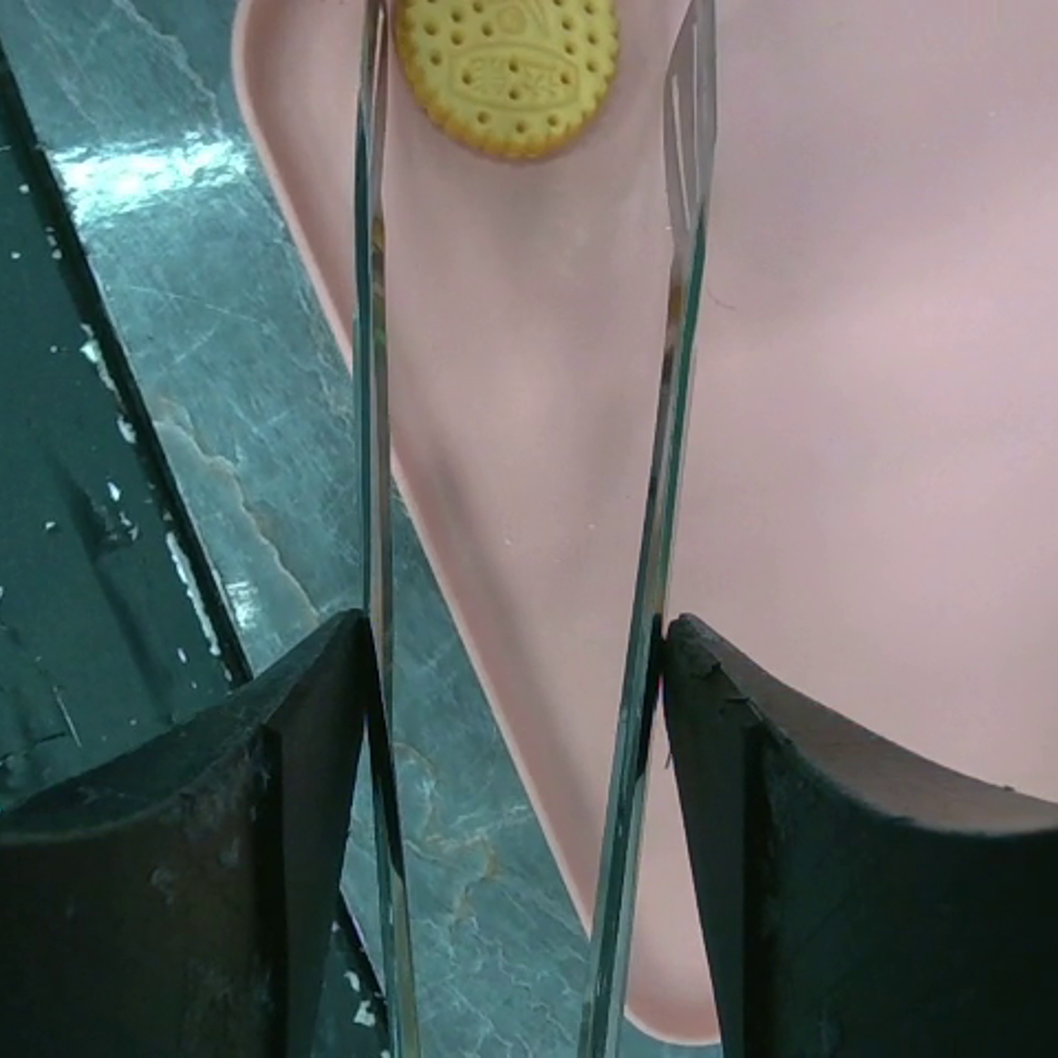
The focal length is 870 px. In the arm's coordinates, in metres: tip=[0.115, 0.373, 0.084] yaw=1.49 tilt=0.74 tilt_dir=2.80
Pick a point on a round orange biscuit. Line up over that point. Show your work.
Round orange biscuit: at (512, 76)
Where the gripper would land: (453, 556)
Gap right in the image ≈ 0.013 m
Gap up in the image ≈ 0.106 m
Image right, in the arm's axes = (cos(yaw), sin(yaw)) = (cos(1.49), sin(1.49)) = (0.081, 0.997)
Image up, in the arm's axes = (-sin(yaw), cos(yaw)) = (-0.997, 0.081)
Move = gap right × image right + gap up × image up = 0.013 × (0.081, 0.997) + 0.106 × (-0.997, 0.081) = (-0.105, 0.022) m
Goal = tip + move = (0.115, 0.373) + (-0.105, 0.022) = (0.010, 0.395) m
Distance to move = √((-0.105)² + 0.022²) = 0.107 m
Already lined up (within 0.02 m)? 0.107 ≥ 0.02, so no
